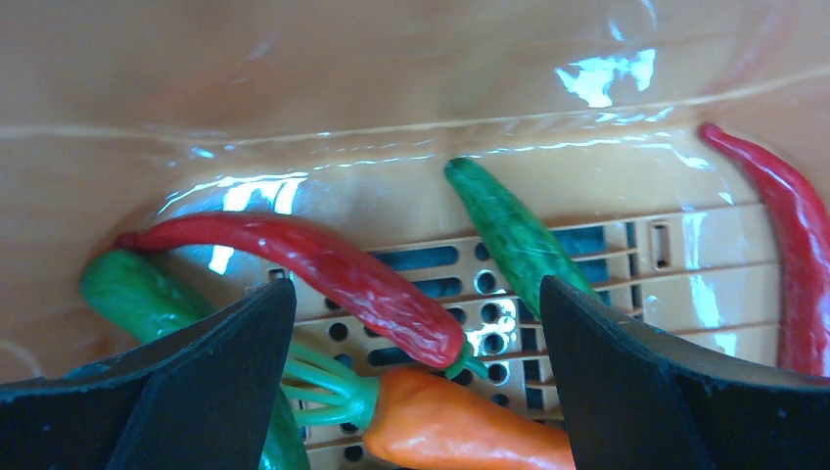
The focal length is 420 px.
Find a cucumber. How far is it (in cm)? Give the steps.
Location: (523, 245)
Endpoints: (490, 255), (538, 218)
Apparent span = sqrt((538 - 490)^2 + (255 - 218)^2) = 61 px
Actual span ≈ 2.6 cm
Depth = focal length * actual span / apparent span = 420 * 2.6 / 61 = 17.9 cm
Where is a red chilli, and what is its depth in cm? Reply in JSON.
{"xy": [794, 203], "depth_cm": 19.8}
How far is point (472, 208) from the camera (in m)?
0.193
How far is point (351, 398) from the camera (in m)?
0.183
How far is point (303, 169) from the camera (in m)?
0.205
